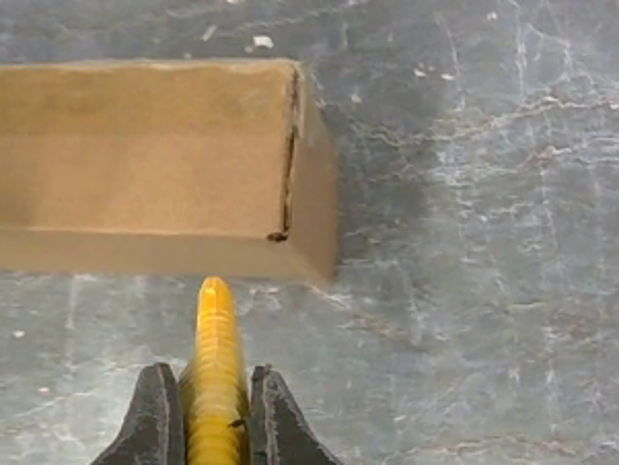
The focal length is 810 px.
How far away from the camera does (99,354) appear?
0.314 metres

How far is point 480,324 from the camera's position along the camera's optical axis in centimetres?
29.6

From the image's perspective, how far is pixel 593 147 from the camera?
0.304 metres

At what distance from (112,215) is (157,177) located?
17mm

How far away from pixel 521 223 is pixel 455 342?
0.050m

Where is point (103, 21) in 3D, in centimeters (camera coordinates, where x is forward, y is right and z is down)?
(34.5, -8.8, -9.0)

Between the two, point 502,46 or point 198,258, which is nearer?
point 198,258

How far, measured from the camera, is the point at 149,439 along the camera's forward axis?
0.107m

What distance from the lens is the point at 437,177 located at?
310 millimetres

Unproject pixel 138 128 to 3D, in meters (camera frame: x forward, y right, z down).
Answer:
(0.229, -0.049, -0.029)

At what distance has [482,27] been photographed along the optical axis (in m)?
0.319

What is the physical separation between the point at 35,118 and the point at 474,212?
16.0cm

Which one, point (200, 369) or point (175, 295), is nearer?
point (200, 369)

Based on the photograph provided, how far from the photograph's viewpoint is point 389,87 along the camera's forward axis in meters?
0.320

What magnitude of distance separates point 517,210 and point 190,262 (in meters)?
0.123

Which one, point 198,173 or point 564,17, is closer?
point 198,173

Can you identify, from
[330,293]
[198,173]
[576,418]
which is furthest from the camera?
[330,293]

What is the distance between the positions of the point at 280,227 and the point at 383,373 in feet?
0.334

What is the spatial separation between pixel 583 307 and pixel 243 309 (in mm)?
123

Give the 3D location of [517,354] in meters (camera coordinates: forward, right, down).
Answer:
(0.292, 0.073, 0.044)

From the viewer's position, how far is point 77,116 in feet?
0.764

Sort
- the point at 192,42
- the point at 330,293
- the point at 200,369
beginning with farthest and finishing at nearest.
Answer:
1. the point at 192,42
2. the point at 330,293
3. the point at 200,369

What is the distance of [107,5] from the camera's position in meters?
0.346
